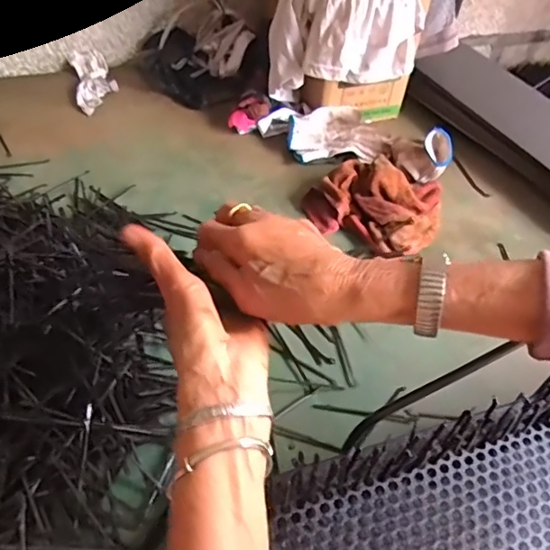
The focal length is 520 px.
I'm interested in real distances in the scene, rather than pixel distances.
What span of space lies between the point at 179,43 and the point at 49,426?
79.1 centimetres

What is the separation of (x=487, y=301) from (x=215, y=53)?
840 mm

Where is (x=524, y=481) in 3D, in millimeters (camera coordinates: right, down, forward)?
(203, 168, 424)

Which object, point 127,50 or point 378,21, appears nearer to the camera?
point 378,21

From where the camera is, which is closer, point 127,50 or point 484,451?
point 484,451

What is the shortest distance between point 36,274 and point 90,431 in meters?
0.18

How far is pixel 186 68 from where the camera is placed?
0.99 meters

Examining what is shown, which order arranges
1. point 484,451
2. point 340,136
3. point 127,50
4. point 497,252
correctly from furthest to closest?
1. point 127,50
2. point 340,136
3. point 497,252
4. point 484,451

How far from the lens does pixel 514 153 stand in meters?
0.83

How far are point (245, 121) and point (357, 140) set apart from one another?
0.616 ft

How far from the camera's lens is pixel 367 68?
812 mm

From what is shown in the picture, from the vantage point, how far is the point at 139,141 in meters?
0.83

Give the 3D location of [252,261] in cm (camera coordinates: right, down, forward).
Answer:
(-1.4, -0.9, 34.2)

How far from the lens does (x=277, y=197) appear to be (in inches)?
30.53

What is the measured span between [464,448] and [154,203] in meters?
0.52

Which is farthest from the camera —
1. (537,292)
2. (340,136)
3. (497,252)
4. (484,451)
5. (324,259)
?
(340,136)

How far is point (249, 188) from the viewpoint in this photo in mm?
781

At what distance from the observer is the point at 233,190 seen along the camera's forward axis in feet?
2.55

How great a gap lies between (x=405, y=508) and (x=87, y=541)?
0.866 feet

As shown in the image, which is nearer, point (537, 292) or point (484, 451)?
point (537, 292)

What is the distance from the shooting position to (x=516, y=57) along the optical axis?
1.35m

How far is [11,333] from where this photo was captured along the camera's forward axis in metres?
0.47

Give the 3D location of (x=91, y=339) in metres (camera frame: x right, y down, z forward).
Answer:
(-0.191, 0.067, 0.543)
